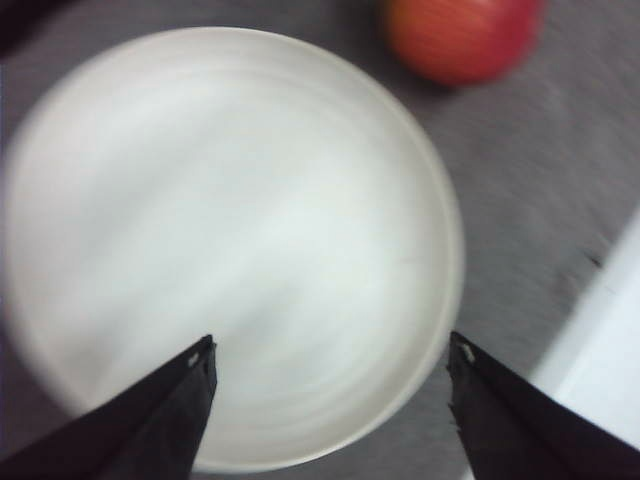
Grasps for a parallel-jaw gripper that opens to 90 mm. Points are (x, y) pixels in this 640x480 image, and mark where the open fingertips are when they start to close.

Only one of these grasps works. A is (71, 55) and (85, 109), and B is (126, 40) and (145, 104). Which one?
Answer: B

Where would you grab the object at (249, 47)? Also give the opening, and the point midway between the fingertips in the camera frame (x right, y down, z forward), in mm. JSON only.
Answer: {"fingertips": [[171, 111], [178, 12]], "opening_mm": 57, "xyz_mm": [-82, -93, 238]}

